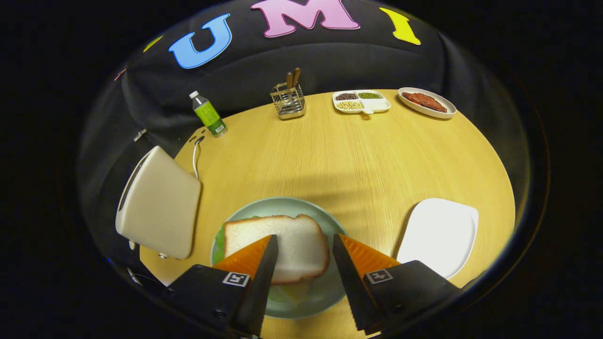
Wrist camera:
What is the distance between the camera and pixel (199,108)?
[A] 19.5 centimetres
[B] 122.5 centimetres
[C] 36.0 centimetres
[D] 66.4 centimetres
C
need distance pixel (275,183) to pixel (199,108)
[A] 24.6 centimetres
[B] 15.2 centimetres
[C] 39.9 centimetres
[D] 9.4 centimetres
C
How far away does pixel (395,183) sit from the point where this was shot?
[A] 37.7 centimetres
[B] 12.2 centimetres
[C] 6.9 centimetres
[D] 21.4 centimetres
D
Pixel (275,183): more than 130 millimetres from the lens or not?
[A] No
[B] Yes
B
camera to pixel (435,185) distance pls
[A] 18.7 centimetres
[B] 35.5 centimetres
A
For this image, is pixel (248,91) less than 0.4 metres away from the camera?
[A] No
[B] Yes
A
